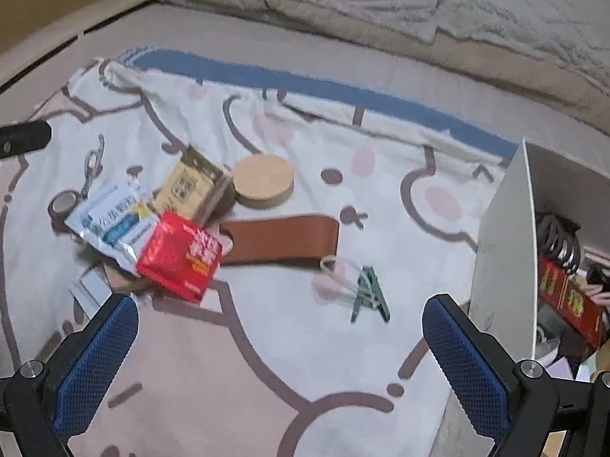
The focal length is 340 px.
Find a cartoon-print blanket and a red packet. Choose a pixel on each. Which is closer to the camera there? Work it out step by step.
Cartoon-print blanket: pixel (250, 410), depth ≈ 20.4 cm
Red packet: pixel (180, 256), depth ≈ 26.6 cm
Compare the depths: 20.4 < 26.6
Answer: cartoon-print blanket
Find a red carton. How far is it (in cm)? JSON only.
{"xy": [557, 291], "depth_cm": 18.3}
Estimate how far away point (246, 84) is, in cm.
45.2
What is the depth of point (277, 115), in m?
0.40
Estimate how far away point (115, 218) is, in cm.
26.7
